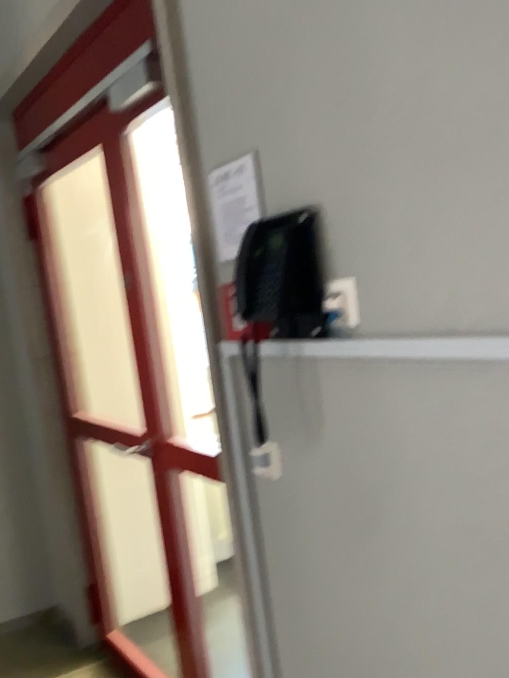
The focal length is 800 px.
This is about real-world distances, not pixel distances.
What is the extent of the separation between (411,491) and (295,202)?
607mm

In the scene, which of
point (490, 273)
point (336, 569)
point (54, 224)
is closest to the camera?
point (490, 273)

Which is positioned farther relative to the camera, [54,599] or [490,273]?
[54,599]

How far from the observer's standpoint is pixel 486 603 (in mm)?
1261

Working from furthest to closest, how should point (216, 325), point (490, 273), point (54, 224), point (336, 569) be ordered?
point (54, 224) > point (216, 325) > point (336, 569) > point (490, 273)

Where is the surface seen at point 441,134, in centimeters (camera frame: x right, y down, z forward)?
(28, -30, 121)

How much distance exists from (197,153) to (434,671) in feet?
4.05

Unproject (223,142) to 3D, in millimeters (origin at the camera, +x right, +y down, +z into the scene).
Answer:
(-68, -434, 1790)

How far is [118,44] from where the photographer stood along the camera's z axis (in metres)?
2.31

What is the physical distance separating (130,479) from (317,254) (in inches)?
96.5

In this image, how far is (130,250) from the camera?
2.53m

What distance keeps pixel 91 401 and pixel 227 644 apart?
1337mm

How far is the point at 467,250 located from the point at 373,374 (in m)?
0.33

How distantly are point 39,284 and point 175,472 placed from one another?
116cm

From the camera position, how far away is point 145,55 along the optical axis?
2.13 m

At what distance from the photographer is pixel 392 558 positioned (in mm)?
1467

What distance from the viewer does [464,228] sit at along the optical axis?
1.20 meters

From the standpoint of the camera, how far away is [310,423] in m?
1.65

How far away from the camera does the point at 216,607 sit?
12.8 feet

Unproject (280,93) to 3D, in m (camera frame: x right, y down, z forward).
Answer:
(0.05, -0.47, 1.57)

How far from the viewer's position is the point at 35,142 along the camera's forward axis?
125 inches

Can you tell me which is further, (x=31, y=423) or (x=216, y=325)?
(x=31, y=423)
